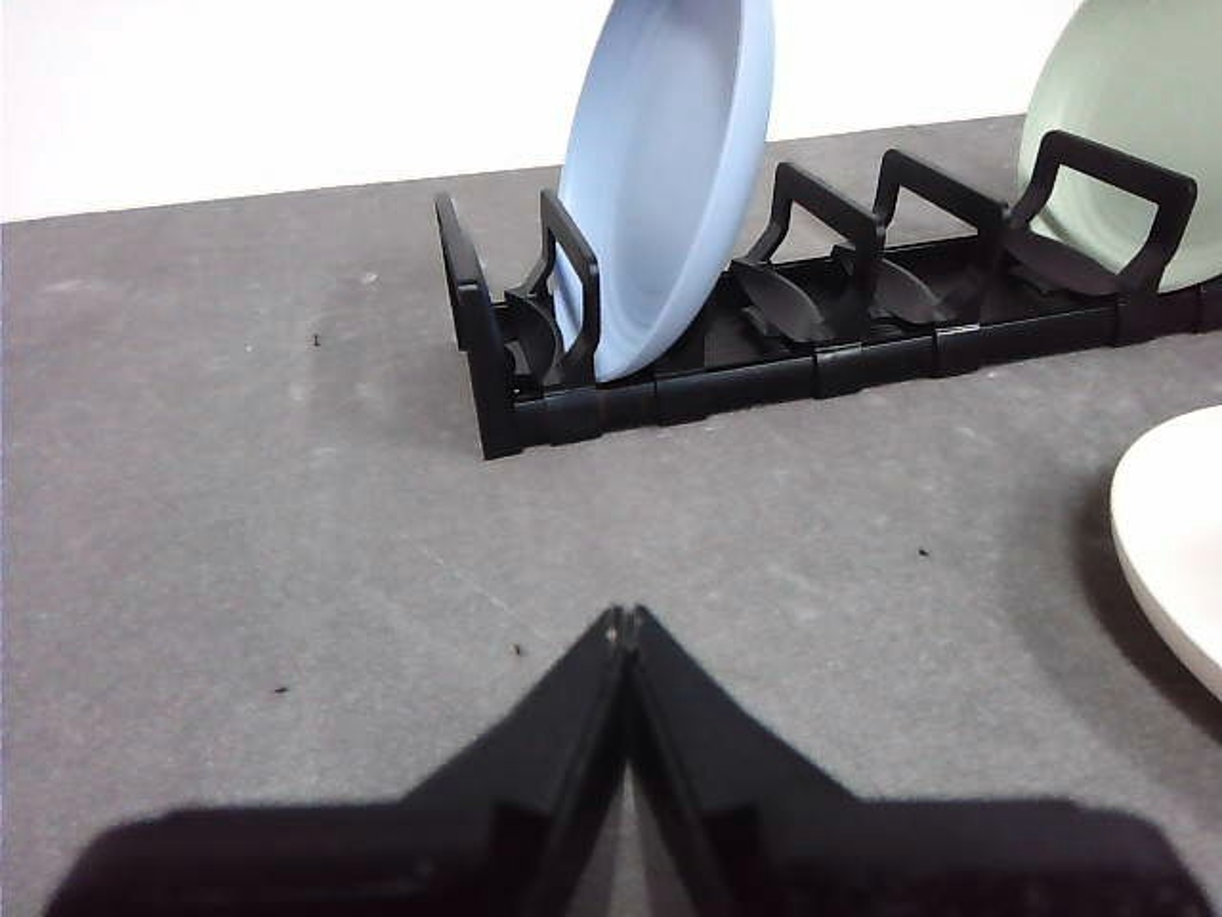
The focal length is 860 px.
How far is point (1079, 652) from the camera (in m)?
0.272
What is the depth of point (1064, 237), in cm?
49.3
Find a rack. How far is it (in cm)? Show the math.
Pixel: (850, 319)
Edges: (815, 179), (853, 389)
Size in the image = √((853 − 815)² + (389 − 179)²) = 213 px
Actual size ≈ 10.5 cm
Distance from the camera = focal length × actual size ÷ size in the image = 860 × 10.5 ÷ 213 = 42.4 cm
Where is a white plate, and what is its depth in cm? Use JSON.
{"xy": [676, 96], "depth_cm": 39.5}
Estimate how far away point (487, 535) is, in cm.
32.7
